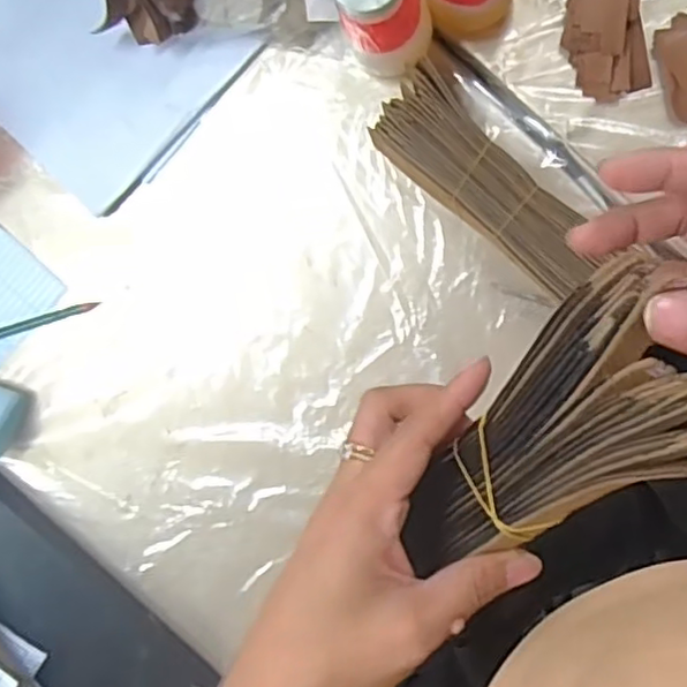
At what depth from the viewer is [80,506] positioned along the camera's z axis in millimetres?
625

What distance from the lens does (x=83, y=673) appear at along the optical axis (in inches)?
24.82

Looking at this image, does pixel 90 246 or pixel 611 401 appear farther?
pixel 90 246

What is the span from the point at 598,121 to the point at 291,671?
0.43 m

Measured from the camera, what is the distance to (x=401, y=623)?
26.6cm

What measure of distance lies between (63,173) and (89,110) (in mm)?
55

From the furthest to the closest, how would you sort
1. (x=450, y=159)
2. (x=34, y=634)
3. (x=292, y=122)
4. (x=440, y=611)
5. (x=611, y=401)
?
(x=34, y=634) → (x=292, y=122) → (x=450, y=159) → (x=440, y=611) → (x=611, y=401)

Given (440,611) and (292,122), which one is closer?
(440,611)

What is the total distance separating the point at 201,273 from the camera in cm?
59.1

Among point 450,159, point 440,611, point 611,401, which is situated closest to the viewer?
point 611,401

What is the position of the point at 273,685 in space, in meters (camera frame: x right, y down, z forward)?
(-0.024, 0.121, 0.272)

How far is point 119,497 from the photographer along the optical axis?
616 mm

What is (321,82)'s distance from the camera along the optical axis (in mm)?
551

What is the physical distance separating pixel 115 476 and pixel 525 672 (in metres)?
0.39

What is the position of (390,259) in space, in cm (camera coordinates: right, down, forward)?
(3.7, -6.5, 56.0)

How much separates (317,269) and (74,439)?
24.2 centimetres

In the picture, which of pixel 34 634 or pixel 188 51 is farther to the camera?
pixel 34 634

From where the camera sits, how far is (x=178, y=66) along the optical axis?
568 mm

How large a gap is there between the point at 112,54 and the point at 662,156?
1.521 ft

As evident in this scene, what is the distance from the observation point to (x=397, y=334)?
0.56 meters

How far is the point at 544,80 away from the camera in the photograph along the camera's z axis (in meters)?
0.52

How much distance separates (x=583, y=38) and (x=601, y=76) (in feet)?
0.10

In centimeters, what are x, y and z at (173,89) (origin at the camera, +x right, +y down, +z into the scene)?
(-13.1, -19.8, 57.2)
